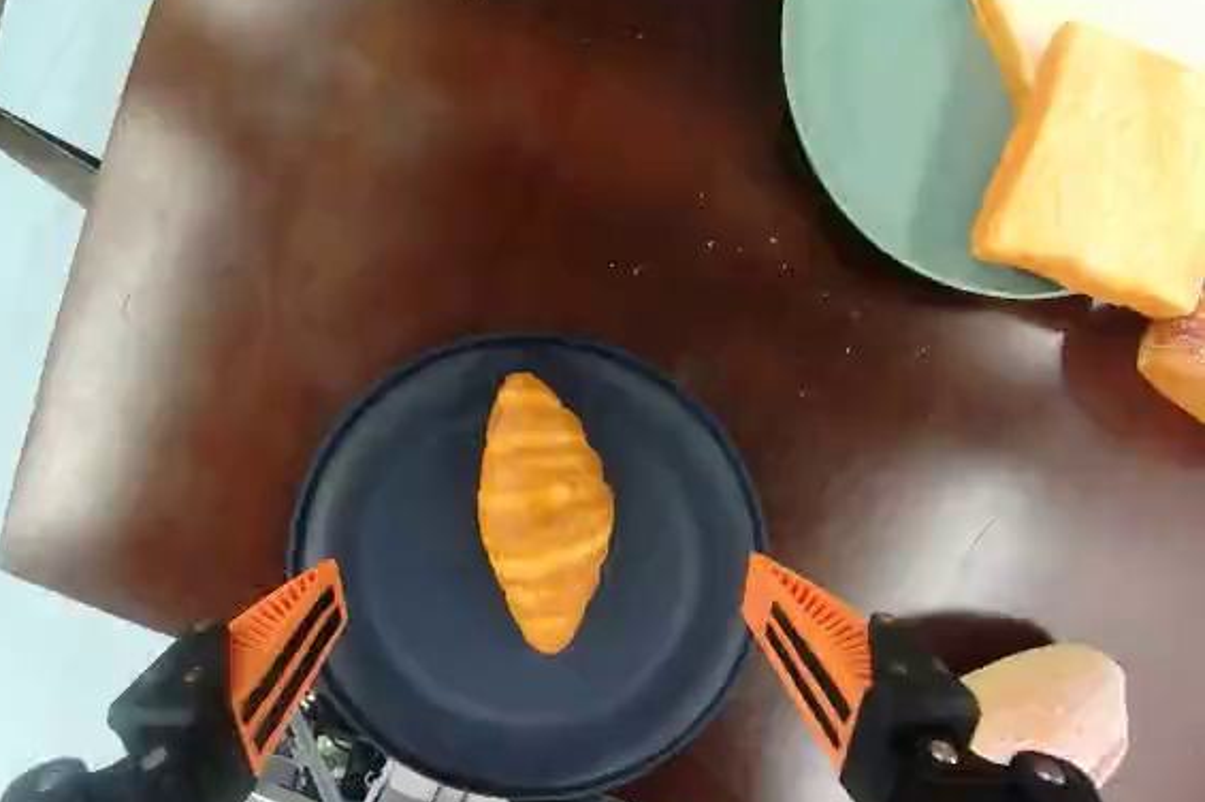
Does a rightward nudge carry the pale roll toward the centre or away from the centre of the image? away from the centre
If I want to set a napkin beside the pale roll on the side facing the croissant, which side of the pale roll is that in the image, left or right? left
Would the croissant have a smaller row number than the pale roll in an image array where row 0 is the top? yes
